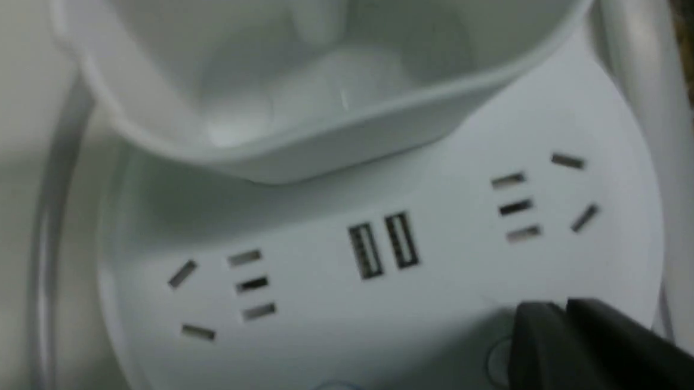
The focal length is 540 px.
**Question:** Depth comparison between the surface at (4, 63) and the surface at (150, 321): which is farther? Reply in plain English.
**Answer:** Between the surface at (4, 63) and the surface at (150, 321), the greater distance from the camera belongs to the surface at (4, 63).

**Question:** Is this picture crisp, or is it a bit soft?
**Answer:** It's a bit soft and blurry, with dim, uneven lighting.

**Question:** Tell me how far into the scene the surface at (546, 358) sits, measured from the camera. Reply in plain English.
**Answer:** From the viewpoint of this photo, the surface at (546, 358) is 94 mm away.

**Question:** Between the point at pixel (308, 62) and the surface at (22, 217), what's closest to the camera? Reply in plain English.
**Answer:** Of the point at pixel (308, 62) and the surface at (22, 217), the shallower in depth is the point at pixel (308, 62).

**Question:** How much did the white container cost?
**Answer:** The photo can't tell us its price.

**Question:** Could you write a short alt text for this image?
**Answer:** A round white power strip with socket slots and two USB ports, beside a white plastic container.

